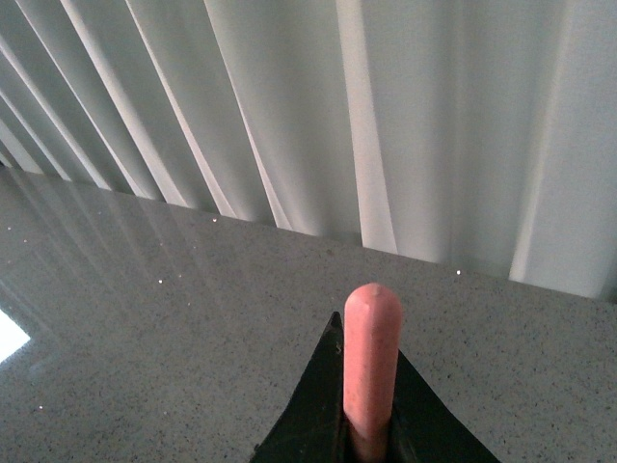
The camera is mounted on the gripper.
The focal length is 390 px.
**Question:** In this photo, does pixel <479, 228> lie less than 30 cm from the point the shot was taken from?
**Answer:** no

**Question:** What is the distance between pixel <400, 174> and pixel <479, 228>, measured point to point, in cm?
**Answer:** Looks like 14.3 cm.

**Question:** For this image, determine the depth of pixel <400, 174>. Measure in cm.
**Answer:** About 42.3 cm.

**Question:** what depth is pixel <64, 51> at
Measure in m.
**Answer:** It's 0.637 m away.

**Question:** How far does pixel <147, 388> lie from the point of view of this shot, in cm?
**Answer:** It's 42.9 cm away.

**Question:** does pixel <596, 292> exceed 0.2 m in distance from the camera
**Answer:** yes

